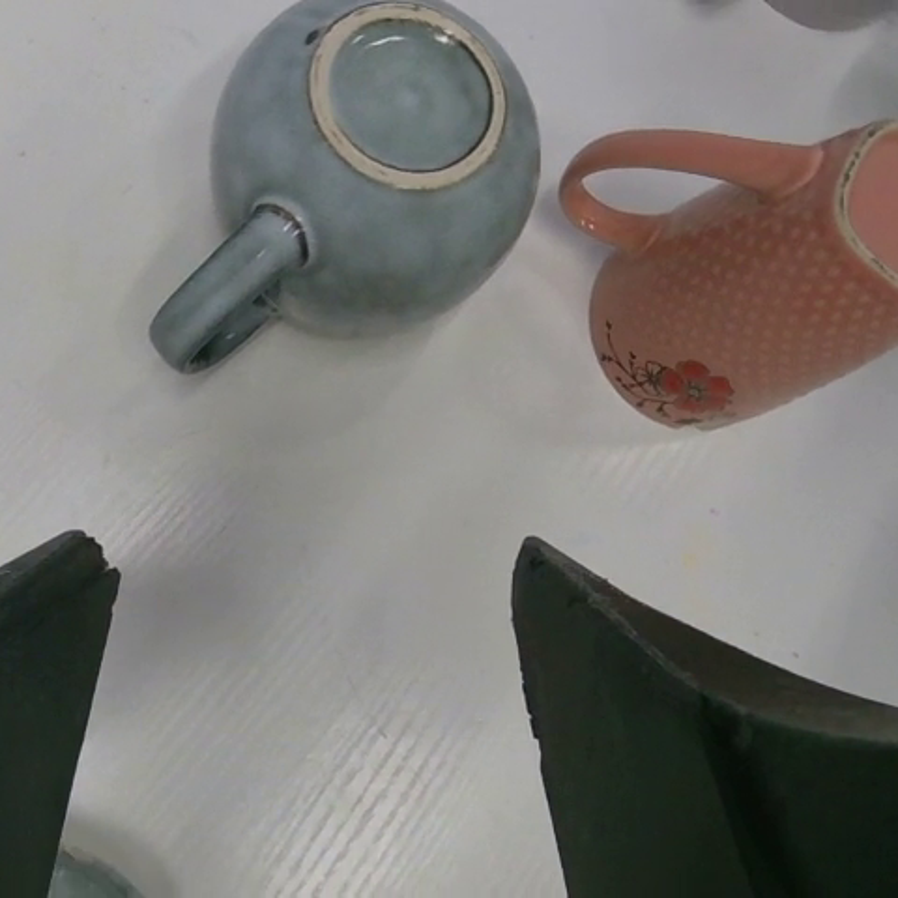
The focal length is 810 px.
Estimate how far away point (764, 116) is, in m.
0.34
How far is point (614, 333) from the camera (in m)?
0.29
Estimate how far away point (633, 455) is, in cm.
30.0
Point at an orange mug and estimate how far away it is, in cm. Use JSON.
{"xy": [775, 281], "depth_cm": 22.8}
